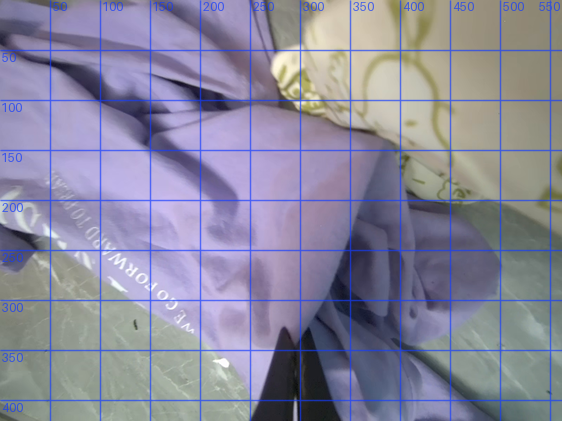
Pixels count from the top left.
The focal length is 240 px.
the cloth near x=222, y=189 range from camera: 139 mm.
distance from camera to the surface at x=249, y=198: 134 mm.
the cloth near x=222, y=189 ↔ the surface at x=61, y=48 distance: 129 mm.
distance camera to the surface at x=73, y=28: 159 mm.
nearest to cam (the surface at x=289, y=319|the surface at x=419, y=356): The surface at x=289, y=319.
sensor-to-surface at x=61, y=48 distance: 150 mm.
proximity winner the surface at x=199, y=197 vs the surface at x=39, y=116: The surface at x=199, y=197.
